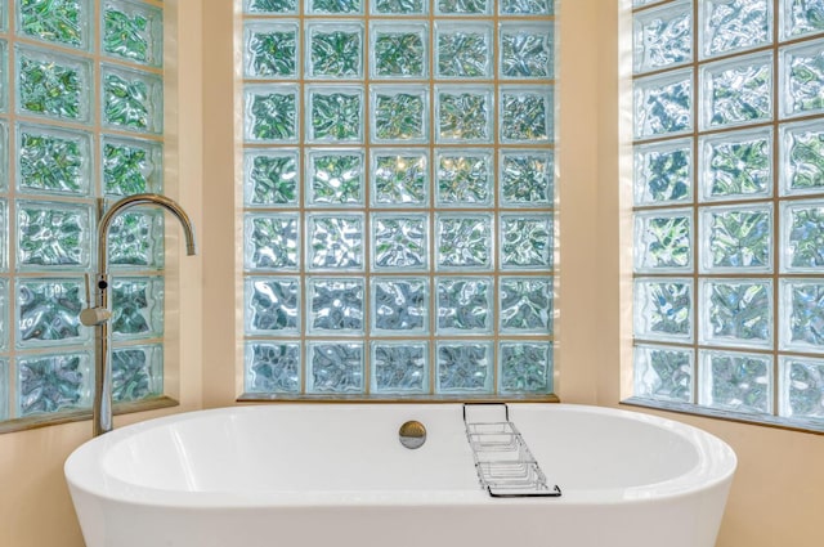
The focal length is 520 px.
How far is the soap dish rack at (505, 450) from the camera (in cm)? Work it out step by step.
Edges: (467, 403), (526, 497)
Actual size ≈ 31.5 cm
Apparent size = √((526 − 467)² + (497 − 403)²) = 111 px
Depth = focal length × actual size ÷ apparent size = 520 × 31.5 ÷ 111 = 147.6 cm
